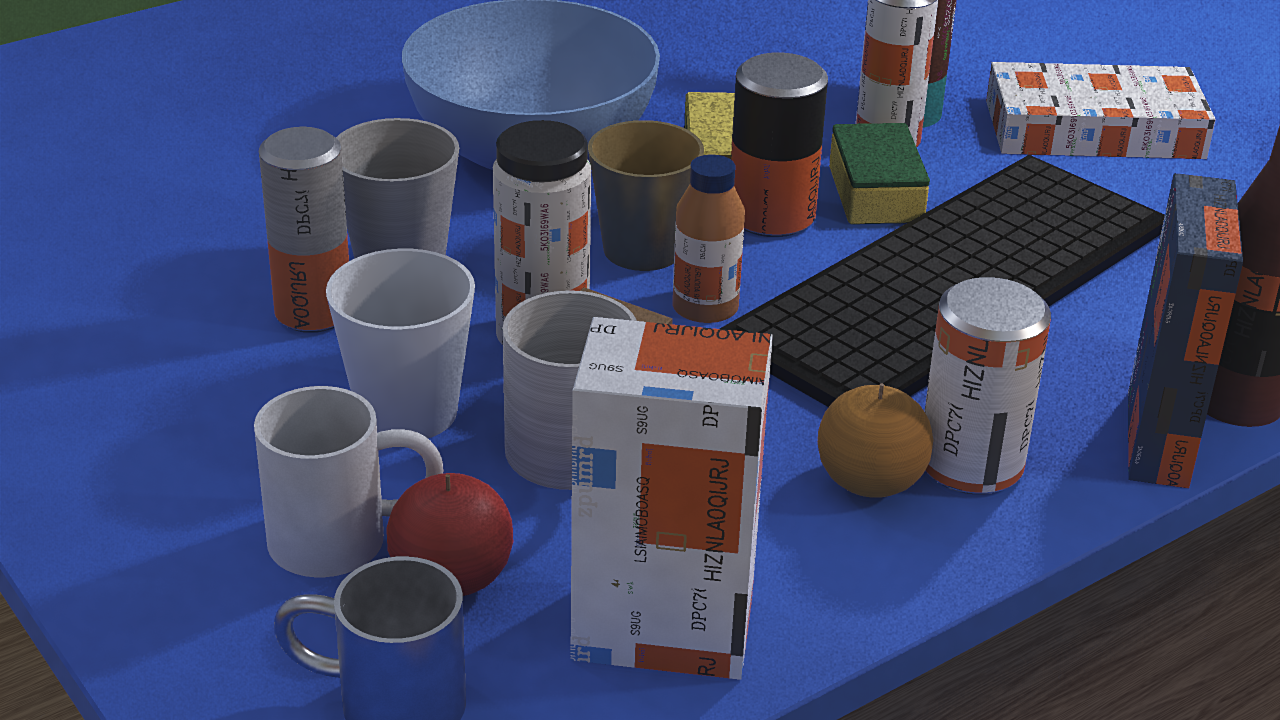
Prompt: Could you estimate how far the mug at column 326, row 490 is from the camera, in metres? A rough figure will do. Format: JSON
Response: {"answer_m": 1.1}

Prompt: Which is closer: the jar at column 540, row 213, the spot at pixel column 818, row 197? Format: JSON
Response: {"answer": "jar at column 540, row 213"}

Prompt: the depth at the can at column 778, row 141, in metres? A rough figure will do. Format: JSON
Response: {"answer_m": 1.4}

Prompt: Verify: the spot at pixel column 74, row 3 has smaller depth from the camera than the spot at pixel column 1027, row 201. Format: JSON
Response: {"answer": false}

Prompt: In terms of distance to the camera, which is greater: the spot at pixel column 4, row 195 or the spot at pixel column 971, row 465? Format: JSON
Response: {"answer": "spot at pixel column 4, row 195"}

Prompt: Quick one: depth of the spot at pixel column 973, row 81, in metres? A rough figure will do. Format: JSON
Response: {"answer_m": 1.7}

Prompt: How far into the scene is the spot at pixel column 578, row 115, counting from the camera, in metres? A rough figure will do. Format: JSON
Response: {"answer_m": 1.4}

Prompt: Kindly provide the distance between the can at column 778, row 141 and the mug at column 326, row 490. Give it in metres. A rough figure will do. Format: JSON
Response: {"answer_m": 0.5}

